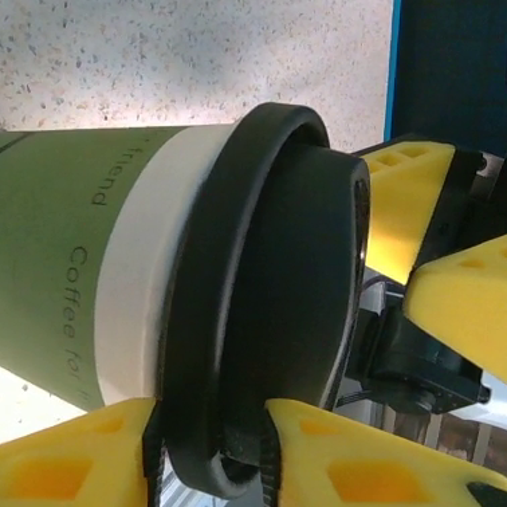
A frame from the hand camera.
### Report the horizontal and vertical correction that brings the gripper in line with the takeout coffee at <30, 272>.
Left by 0.037 metres, then up by 0.017 metres

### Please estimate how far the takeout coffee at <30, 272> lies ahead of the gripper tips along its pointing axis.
0.023 metres

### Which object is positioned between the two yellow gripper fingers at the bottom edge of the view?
The black lid is between the two yellow gripper fingers.

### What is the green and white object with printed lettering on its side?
A takeout coffee cup

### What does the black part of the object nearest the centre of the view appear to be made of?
Black plastic

